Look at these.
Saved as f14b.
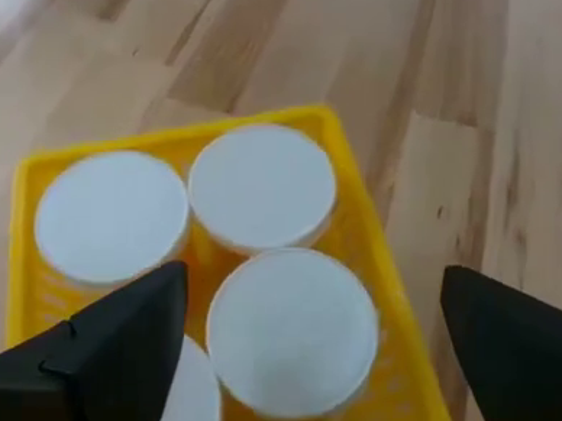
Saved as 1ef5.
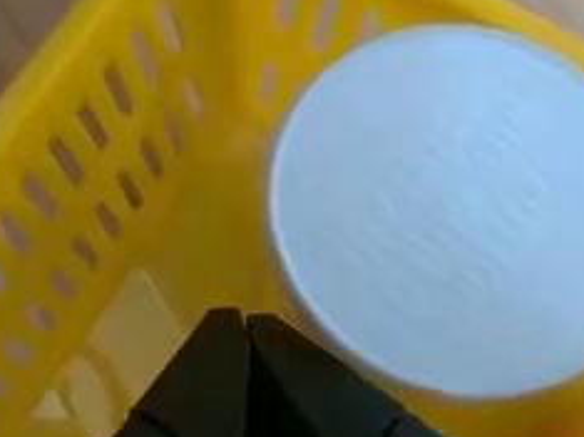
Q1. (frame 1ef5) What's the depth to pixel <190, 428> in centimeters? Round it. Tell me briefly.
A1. The estimated depth of pixel <190, 428> from the camera is 7cm.

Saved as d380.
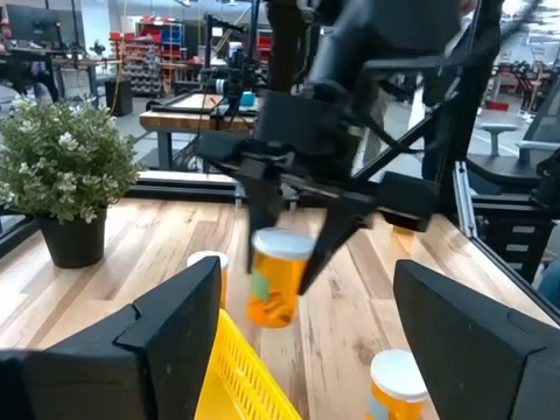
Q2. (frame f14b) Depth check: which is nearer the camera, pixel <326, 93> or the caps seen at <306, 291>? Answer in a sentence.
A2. Out of pixel <326, 93> and the caps seen at <306, 291>, closest to the camera is the caps seen at <306, 291>.

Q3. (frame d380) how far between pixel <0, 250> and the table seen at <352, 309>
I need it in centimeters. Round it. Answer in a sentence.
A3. The straight-line distance between pixel <0, 250> and the table seen at <352, 309> is 47cm.

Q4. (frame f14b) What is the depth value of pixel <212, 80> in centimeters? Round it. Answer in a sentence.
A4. From the look of it, pixel <212, 80> is 25cm from the camera.

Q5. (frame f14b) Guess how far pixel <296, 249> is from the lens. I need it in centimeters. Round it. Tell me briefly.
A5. Pixel <296, 249> sits 13cm from the camera.

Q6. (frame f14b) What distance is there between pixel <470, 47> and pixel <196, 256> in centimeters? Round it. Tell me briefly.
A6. As the crow flies, pixel <470, 47> to pixel <196, 256> is 21cm.

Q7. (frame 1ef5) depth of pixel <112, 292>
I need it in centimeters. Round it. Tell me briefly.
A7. The camera's distance to pixel <112, 292> comes out to 15cm.

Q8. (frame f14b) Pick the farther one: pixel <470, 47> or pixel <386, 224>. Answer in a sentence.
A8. Between pixel <386, 224> and pixel <470, 47>, the one that lies farther from the camera is pixel <470, 47>.

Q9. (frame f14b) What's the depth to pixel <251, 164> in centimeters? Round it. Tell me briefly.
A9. The camera is separated from pixel <251, 164> by 14cm.

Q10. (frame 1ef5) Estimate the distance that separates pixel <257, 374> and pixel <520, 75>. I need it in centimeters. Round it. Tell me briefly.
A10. The Euclidean distance from pixel <257, 374> to pixel <520, 75> measures 5cm.

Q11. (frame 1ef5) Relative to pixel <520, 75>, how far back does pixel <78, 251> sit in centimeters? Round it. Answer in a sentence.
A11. The distance from the camera to pixel <78, 251> exceeds that to pixel <520, 75> by 4cm.

